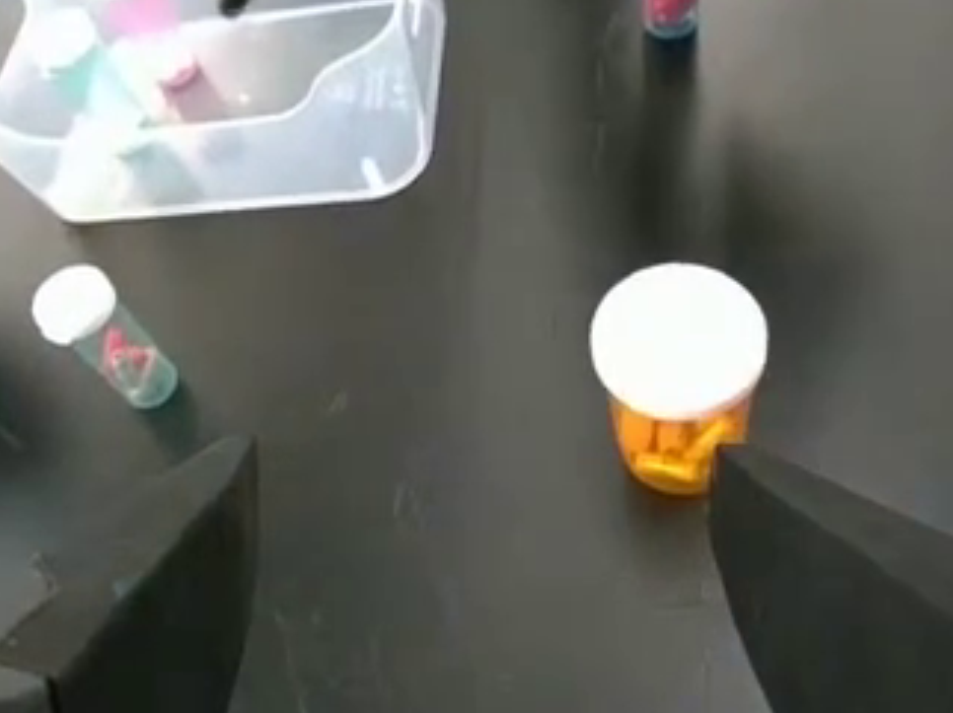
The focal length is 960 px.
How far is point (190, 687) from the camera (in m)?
0.082
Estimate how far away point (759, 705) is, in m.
0.260
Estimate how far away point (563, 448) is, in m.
0.314
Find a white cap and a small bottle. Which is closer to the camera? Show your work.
White cap: pixel (679, 329), depth ≈ 25.4 cm
Small bottle: pixel (81, 318), depth ≈ 31.7 cm
Compare the depths: 25.4 < 31.7
Answer: white cap
